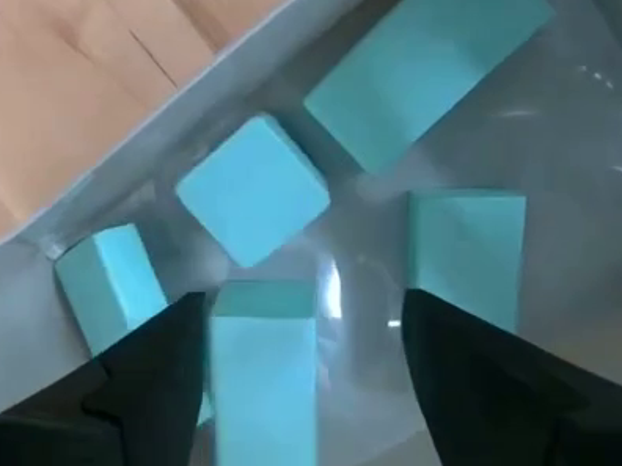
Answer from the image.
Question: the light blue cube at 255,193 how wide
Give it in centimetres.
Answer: Approximately 3.2 cm

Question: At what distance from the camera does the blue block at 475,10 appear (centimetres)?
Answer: Approximately 12.7 cm

